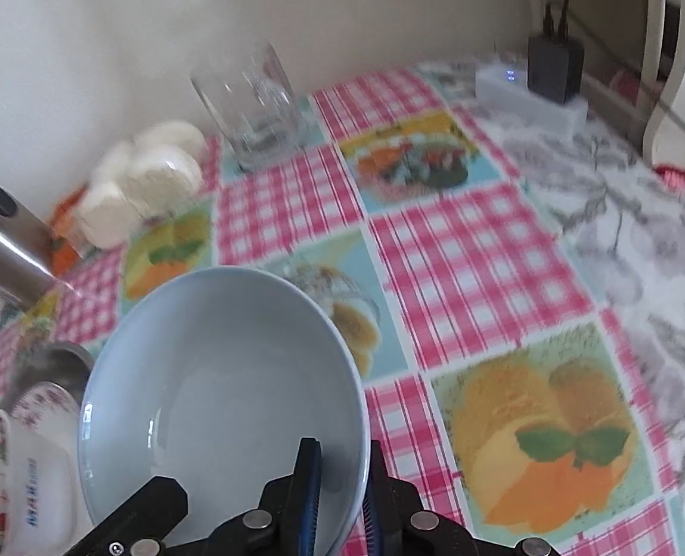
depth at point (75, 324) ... 318 mm
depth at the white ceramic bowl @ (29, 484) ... 137 mm
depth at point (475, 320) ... 211 mm
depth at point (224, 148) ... 404 mm
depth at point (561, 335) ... 191 mm
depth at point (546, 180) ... 259 mm
